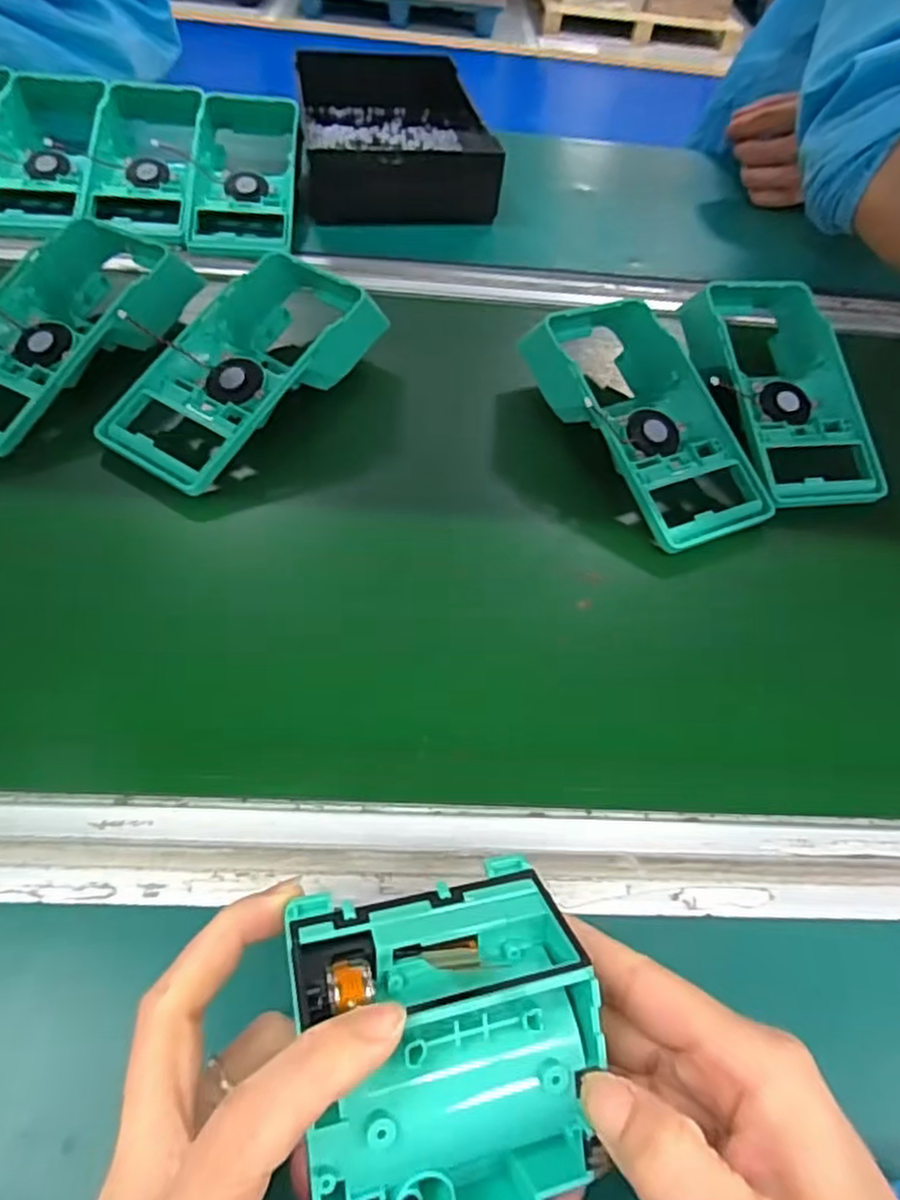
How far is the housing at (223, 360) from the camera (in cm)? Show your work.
Edge pixels: (145, 472), (339, 279)
Real size ≈ 16.6 cm
Apparent size = √((339 − 145)² + (472 − 279)²) = 274 px
Focal length ≈ 690 px
Distance from the camera = focal length × real size / apparent size = 690 × 16.6 / 274 = 41.8 cm
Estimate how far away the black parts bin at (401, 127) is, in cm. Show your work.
Edge pixels: (302, 148), (503, 149)
Real size ≈ 18.6 cm
Apparent size = √((503 − 302)² + (149 − 148)²) = 201 px
Distance from the camera = focal length × real size / apparent size = 690 × 18.6 / 201 = 63.9 cm
